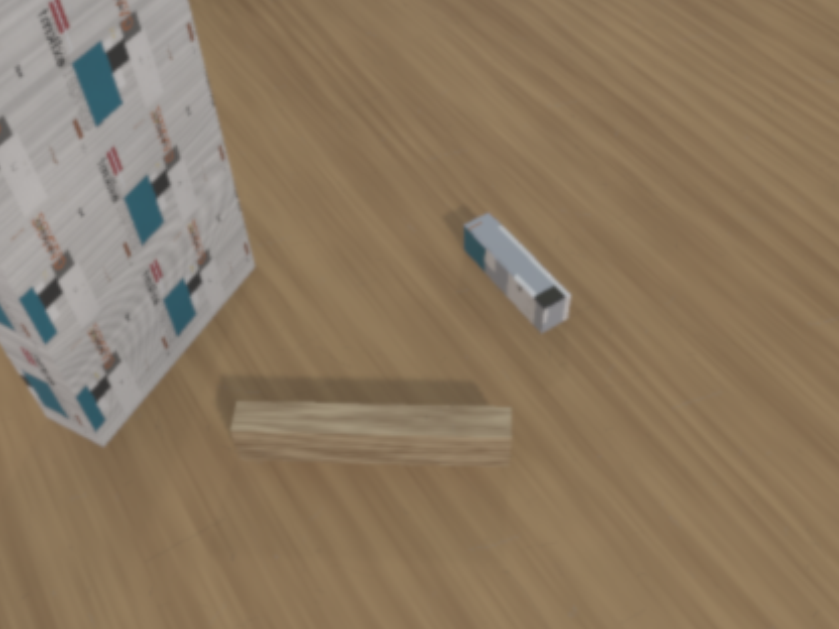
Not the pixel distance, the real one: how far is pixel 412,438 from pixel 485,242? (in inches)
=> 4
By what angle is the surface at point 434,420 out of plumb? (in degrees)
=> 90
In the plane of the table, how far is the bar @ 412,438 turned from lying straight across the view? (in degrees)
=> 2
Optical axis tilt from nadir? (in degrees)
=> 37
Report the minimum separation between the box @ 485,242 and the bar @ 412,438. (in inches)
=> 2
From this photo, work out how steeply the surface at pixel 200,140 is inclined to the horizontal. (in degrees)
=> 90
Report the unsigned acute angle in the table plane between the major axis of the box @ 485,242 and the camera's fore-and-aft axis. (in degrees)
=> 31
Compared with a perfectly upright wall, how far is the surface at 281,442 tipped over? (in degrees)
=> 1
